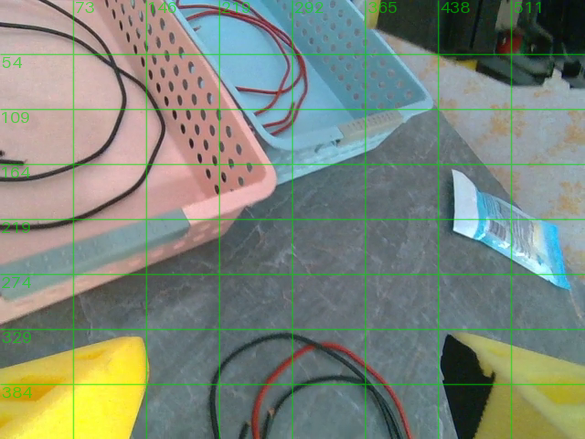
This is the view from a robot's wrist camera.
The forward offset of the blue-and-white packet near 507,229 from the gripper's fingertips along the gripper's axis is 0.30 m.
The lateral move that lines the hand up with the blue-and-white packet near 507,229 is 0.25 m right.
